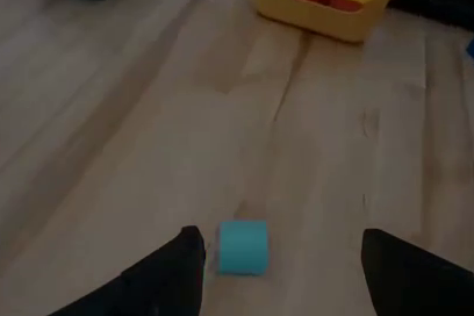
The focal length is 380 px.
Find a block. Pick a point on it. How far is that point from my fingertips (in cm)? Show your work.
Where the fingertips would meet: pixel (289, 249), depth ~ 11.0 cm
Block: pixel (242, 248), depth ~ 22.9 cm
Forward = object depth - fingertip depth = 22.9 - 11.0 = 11.9 cm
Right of the fingertips ~ -1.8 cm
Down from the fingertips ~ 2.0 cm
Total distance = sqrt(forward**2 + right**2 + down**2) = sqrt(11.9**2 + (-1.8)**2 + 2.0**2) = 12.2 cm
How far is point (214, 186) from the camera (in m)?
0.27
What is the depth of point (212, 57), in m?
0.37
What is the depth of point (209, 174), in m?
0.28
